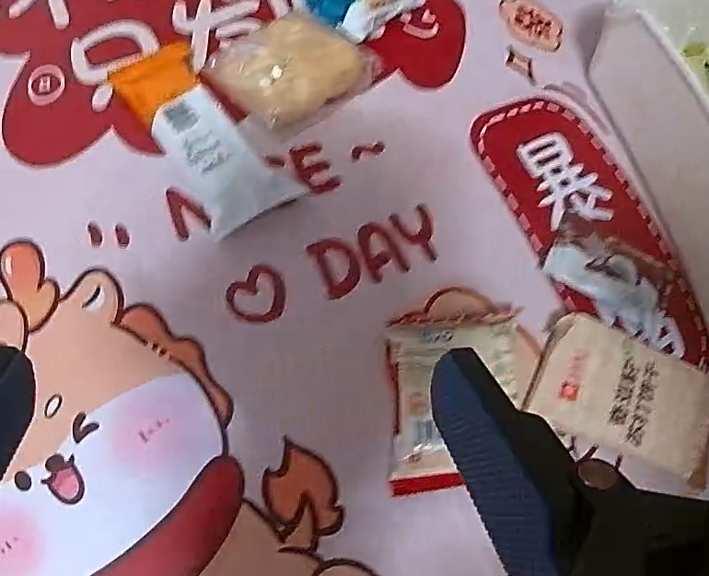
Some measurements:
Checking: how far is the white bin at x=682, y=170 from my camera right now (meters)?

0.286 meters

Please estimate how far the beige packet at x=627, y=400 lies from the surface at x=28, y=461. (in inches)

11.3 inches

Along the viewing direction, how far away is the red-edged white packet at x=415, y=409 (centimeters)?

25.3 centimeters

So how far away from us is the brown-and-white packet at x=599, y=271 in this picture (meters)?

0.286 meters

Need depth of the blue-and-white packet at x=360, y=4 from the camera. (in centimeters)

32.0 centimeters

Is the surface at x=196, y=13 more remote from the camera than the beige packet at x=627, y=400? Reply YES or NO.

YES

